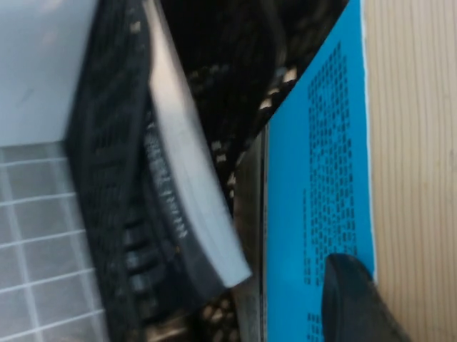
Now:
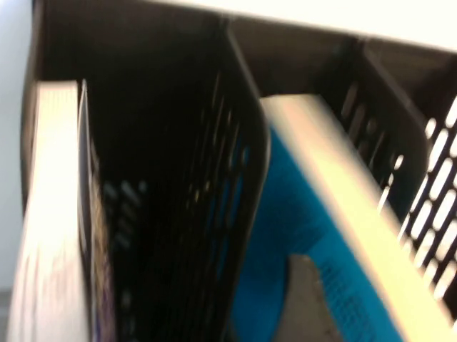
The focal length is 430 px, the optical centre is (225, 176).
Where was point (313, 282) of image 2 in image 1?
on the gripper
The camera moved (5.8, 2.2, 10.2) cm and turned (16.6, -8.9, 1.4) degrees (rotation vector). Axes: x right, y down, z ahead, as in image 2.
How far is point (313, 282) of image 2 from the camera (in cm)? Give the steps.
Same point in image 1: it moves with the camera, so can't triangulate
Estimated depth ≈ 9.5 cm
